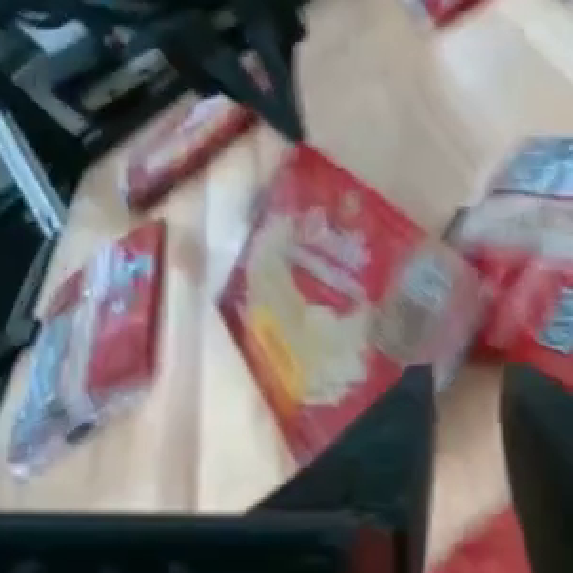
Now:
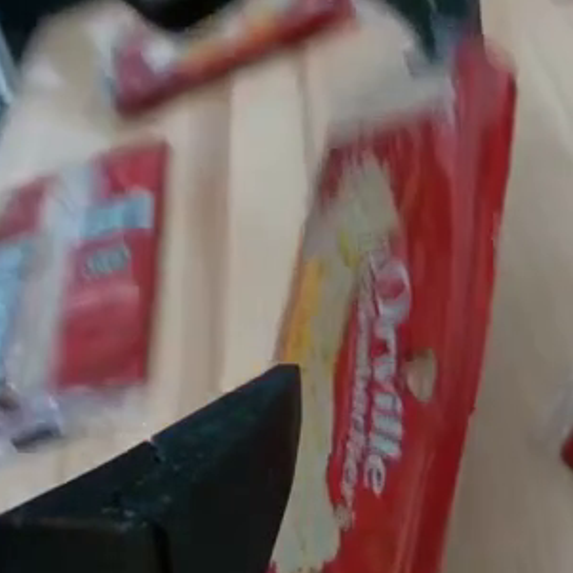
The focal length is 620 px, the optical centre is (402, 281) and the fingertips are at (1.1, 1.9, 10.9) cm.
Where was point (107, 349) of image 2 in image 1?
[124, 358]
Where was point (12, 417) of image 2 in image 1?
[63, 422]
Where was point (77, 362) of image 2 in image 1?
[103, 373]
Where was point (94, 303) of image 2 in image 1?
[114, 332]
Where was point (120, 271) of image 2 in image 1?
[133, 307]
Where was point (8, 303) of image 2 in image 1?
[60, 353]
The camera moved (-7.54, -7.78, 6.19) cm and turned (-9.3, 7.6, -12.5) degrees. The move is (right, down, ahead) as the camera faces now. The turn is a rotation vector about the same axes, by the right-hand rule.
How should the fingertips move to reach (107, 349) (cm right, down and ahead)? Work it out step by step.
Same point in image 1: (124, 358)
Lens distortion: small
With the camera's turn undone = (124, 358) rotated by (9.3, -7.6, 12.5) degrees = (19, 184)
Parallax in y = 184 − 349 = -165 px
Pixels from centre = 184 − 281 = -97 px
Depth = (focal length × move down − pixels from centre × move ahead) ÷ parallax = (620 × (-7.78) − (-97) × 6.19) ÷ (-165) = (-4823.6 − (-600.43)) ÷ (-165) = -4223.17 ÷ (-165) = 25.6 cm
Right of the camera = (x − centre x) × depth ÷ focal length = (107 − 402) × 25.6 ÷ 620 = -12.2 cm
Down from the camera = (y − centre y) × depth ÷ focal length = (349 − 281) × 25.6 ÷ 620 = 2.8 cm
From the fingertips = (right, down, depth) − fingertips = (-12.2, 2.8, 25.6) − (1.1, 1.9, 10.9) = (-13.3, 0.9, 14.7) cm
Would the fingertips close on that exact spot? no
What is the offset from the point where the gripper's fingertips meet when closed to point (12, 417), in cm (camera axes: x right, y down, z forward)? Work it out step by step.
Same point in image 1: (63, 422)
Lens distortion: small
With the camera's turn undone = (63, 422) rotated by (9.3, -7.6, 12.5) degrees = (-60, 236)
Parallax in y = 236 − 417 = -181 px
Pixels from centre = 236 − 281 = -45 px
Depth = (focal length × move down − pixels from centre × move ahead) ÷ parallax = (620 × (-7.78) − (-45) × 6.19) ÷ (-181) = (-4823.6 − (-278.55)) ÷ (-181) = -4545.05 ÷ (-181) = 25.1 cm
Right of the camera ≈ -16.0 cm
Down from the camera ≈ 5.6 cm
From the fingertips = (right, down, depth) − fingertips = (-16.0, 5.6, 25.1) − (1.1, 1.9, 10.9) = (-17.1, 3.7, 14.2) cm
Would the fingertips close on that exact spot? no
